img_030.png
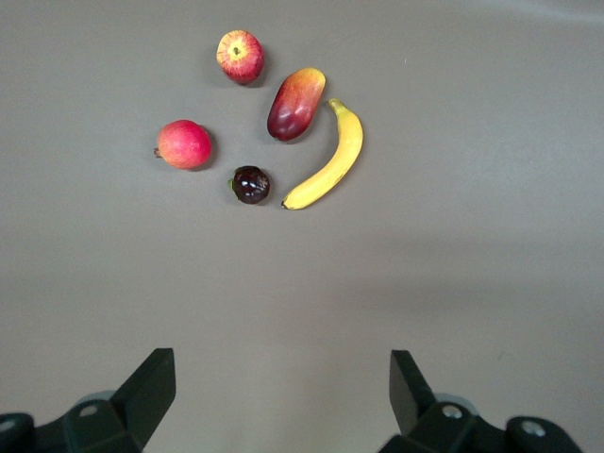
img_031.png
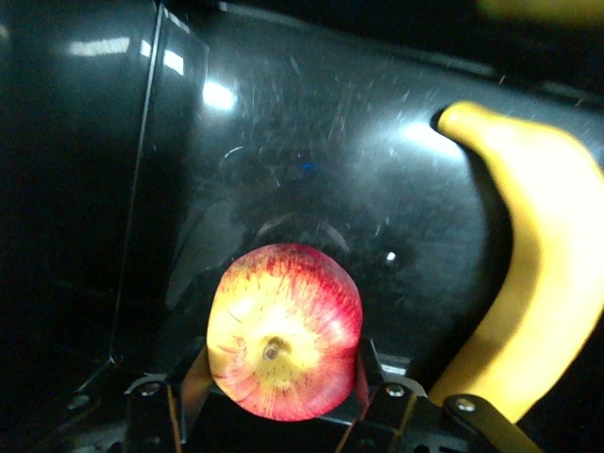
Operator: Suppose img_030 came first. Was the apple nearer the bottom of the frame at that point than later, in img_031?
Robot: No.
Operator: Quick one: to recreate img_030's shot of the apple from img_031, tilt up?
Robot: No.
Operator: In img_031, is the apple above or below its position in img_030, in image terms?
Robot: Below.
